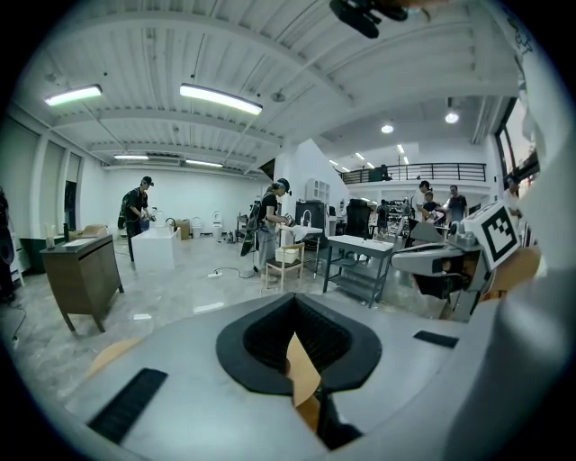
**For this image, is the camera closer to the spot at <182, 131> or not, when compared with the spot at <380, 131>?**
yes

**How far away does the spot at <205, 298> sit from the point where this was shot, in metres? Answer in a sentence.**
That's 1.38 metres.

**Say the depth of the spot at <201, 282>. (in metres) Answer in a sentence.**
Its depth is about 1.71 metres.

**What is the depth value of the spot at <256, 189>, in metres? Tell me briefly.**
Around 5.92 metres.

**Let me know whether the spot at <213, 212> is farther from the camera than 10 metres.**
no

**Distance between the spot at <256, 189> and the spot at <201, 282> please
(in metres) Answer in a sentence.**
That's roughly 4.93 metres.

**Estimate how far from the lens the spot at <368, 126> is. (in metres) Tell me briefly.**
4.89 metres, roughly.

